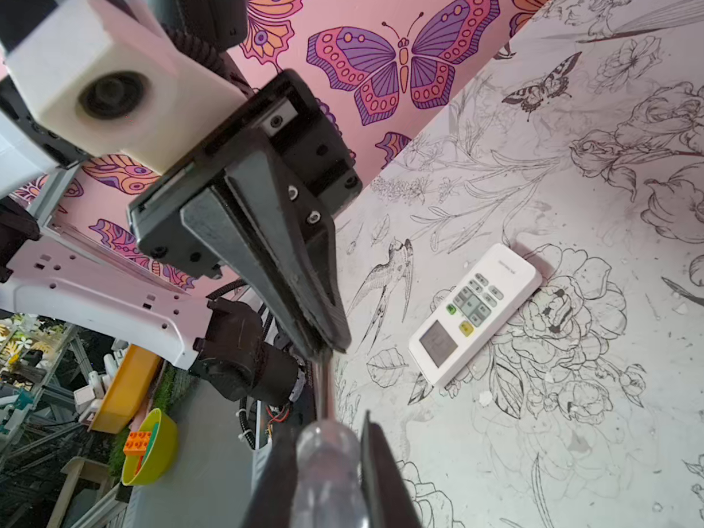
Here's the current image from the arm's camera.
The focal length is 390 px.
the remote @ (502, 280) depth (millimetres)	339
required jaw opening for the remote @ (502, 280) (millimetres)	52
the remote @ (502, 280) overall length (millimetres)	129
